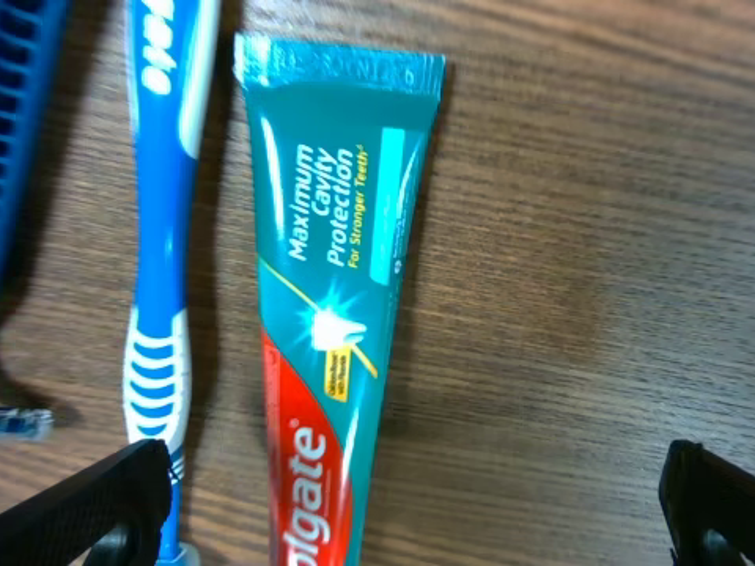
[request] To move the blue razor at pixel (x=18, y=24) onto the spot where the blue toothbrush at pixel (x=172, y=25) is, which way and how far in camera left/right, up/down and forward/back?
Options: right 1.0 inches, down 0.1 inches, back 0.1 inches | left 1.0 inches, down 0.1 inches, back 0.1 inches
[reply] right 1.0 inches, down 0.1 inches, back 0.1 inches
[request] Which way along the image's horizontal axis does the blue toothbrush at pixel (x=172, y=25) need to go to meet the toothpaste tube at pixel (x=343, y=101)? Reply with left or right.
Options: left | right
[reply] right
